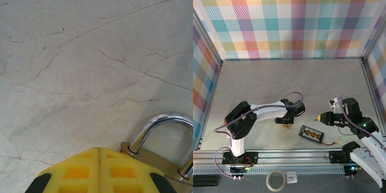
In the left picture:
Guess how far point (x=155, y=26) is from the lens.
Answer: 8.4 cm
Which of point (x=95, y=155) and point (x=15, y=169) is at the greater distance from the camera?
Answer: Point (x=15, y=169)
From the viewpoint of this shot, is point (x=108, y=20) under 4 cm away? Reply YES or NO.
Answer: NO
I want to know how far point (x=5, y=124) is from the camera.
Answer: 12.1 cm
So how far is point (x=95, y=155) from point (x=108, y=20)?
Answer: 7.3 cm
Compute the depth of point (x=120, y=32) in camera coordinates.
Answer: 8.9 cm
